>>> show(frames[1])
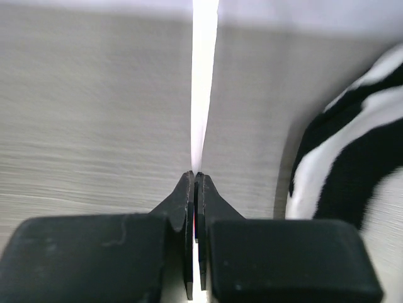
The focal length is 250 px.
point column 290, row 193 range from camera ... 227 mm.
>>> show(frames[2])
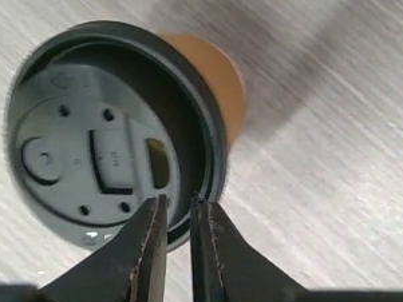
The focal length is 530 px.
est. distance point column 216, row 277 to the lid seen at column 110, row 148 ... 94 mm.
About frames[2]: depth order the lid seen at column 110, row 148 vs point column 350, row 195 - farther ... Point column 350, row 195.
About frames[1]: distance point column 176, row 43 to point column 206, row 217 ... 209 mm.
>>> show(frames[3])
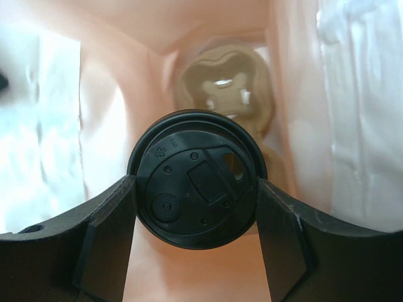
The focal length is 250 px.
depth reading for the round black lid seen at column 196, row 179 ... 138 mm.
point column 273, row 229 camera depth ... 111 mm.
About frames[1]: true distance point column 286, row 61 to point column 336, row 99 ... 61 mm.
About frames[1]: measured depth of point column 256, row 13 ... 237 mm.
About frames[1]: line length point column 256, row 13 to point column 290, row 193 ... 175 mm.
